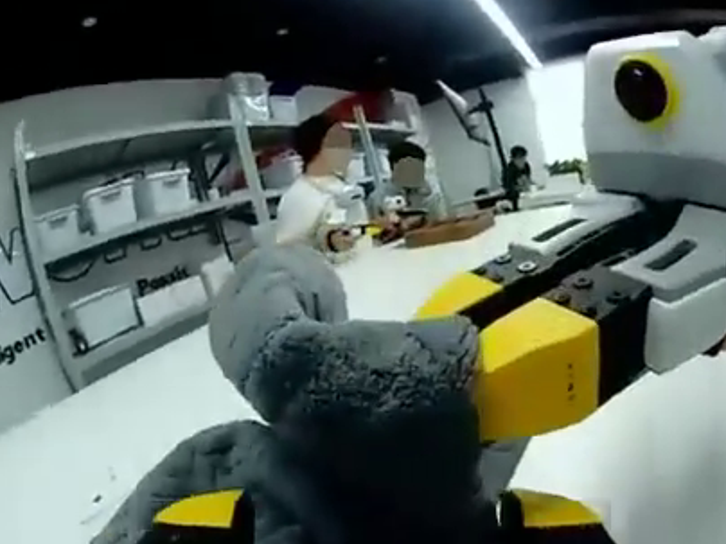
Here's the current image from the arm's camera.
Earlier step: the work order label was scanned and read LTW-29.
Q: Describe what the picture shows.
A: A yellow, black and white robot gripper is at a bunched-up grey fabric item over a white table, with shelves of white bins and several people in the background.
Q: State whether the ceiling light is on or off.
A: On
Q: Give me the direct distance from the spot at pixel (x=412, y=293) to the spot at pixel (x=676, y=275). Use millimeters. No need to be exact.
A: 599 mm
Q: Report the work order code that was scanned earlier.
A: The scanned work order code was LTW-29.
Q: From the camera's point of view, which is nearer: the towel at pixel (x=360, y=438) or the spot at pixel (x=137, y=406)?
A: The towel at pixel (x=360, y=438)
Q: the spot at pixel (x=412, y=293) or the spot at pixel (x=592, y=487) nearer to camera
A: The spot at pixel (x=592, y=487)
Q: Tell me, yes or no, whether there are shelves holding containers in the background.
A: Yes
